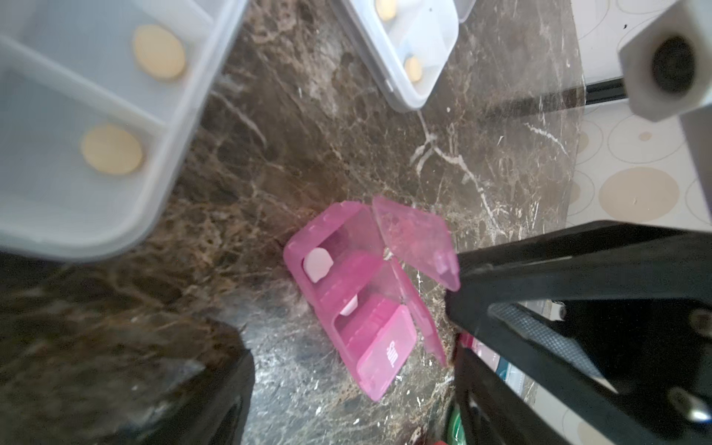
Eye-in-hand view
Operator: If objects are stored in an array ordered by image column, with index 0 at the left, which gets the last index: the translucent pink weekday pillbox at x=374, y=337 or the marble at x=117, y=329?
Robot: the translucent pink weekday pillbox
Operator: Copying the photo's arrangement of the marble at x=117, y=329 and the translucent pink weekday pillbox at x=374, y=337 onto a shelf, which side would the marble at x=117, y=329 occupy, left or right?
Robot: left
